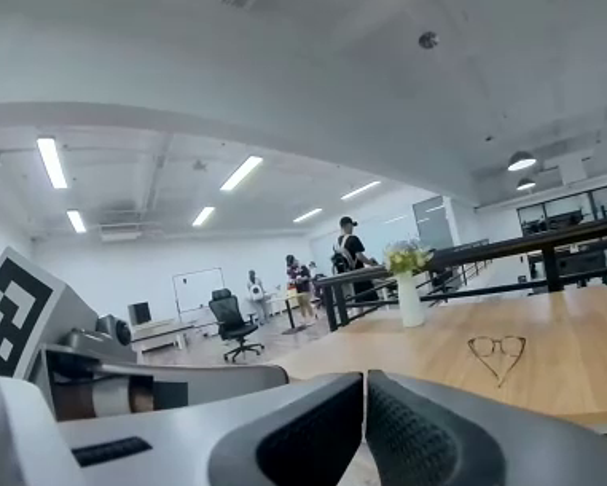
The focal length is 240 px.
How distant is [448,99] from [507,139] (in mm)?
1958

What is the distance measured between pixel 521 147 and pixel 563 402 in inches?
230.48

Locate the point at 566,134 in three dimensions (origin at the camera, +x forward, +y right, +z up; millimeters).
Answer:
(2899, 5328, 2481)

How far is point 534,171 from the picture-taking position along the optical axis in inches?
155.83

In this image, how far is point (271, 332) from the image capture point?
4.892 metres

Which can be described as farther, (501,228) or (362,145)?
(501,228)

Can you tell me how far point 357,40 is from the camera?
216.9cm

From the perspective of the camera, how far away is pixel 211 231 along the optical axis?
610.6 centimetres

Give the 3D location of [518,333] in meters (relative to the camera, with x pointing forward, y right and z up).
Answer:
(0.463, 0.581, -0.256)

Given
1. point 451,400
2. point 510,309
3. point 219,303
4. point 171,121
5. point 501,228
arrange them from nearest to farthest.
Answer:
1. point 451,400
2. point 510,309
3. point 171,121
4. point 219,303
5. point 501,228

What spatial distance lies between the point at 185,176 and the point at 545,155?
25.198 ft

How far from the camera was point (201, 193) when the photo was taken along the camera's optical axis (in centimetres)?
522.2

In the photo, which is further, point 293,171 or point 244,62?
point 293,171

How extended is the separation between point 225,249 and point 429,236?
487.1 cm

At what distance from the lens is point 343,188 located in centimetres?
556.5

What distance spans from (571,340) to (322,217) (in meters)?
5.405

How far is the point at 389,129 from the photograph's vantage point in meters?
2.852

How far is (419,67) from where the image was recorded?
2.464 metres

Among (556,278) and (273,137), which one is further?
(273,137)

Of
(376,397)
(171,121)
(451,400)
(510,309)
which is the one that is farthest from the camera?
(171,121)

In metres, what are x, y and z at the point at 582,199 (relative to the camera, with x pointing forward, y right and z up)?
(3.261, 6.503, 1.180)

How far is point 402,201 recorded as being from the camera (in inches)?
207.51

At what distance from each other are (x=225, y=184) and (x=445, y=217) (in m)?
4.465
